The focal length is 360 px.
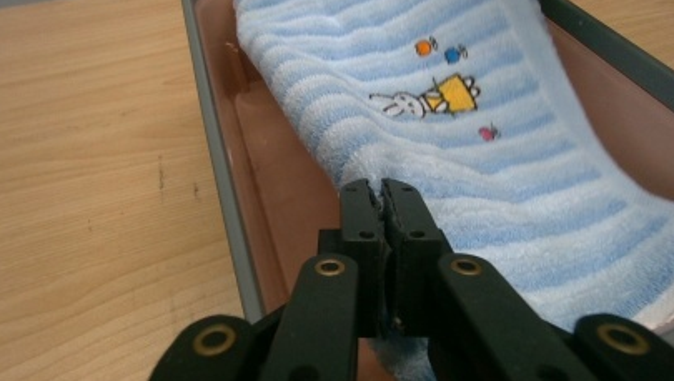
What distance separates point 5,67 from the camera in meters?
0.309

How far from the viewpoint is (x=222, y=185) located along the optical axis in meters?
0.129

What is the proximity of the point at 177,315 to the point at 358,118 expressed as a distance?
13.5 cm

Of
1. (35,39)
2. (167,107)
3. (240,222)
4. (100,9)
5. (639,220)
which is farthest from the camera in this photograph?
(100,9)

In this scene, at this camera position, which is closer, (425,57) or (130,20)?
(425,57)

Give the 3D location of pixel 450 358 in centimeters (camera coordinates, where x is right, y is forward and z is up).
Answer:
(2.2, 6.9, -3.2)

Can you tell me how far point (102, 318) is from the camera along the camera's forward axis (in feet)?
0.605

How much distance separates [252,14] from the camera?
20.9 cm

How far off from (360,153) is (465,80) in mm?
94

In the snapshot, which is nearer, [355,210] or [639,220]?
[355,210]

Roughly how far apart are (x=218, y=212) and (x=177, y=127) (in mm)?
86

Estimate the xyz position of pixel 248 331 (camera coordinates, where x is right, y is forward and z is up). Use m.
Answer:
(-0.014, 0.059, -0.023)

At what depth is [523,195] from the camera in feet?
0.552

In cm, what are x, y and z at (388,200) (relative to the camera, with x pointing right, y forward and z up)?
(1.4, 9.9, -0.3)

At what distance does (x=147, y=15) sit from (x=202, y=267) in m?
0.290

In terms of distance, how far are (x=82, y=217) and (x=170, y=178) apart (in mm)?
55

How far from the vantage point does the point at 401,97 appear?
0.630ft

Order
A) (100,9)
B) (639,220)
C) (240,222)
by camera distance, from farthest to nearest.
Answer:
(100,9) > (639,220) > (240,222)

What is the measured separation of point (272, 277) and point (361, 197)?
97 millimetres

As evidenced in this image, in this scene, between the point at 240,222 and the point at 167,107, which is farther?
the point at 167,107

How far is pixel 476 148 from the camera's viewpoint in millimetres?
180

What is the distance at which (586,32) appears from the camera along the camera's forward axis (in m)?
0.182

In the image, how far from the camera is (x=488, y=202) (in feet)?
0.528
